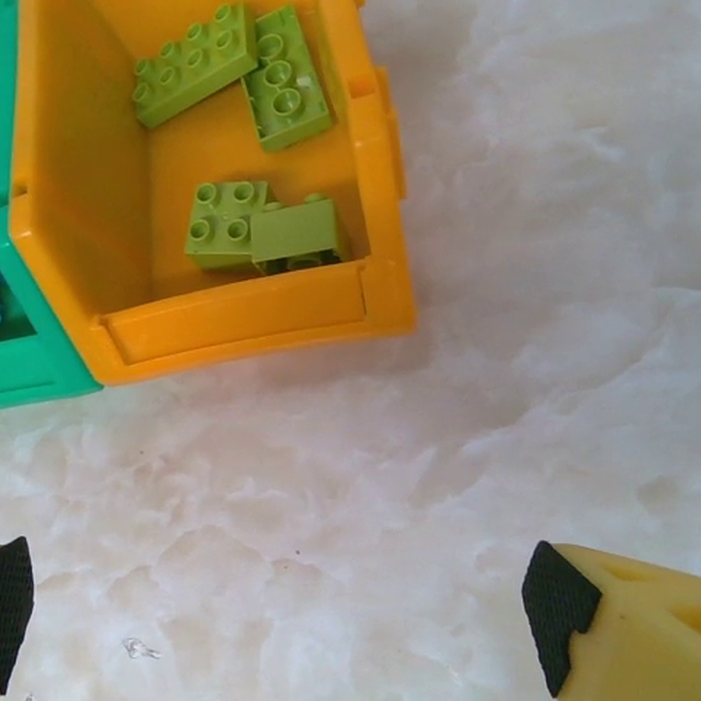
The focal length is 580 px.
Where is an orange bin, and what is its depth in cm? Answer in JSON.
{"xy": [104, 186], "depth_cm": 22.7}
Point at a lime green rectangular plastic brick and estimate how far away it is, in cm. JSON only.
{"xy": [192, 69], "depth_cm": 24.8}
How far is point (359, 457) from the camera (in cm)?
21.2
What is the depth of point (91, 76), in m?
0.23
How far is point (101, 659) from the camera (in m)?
0.23
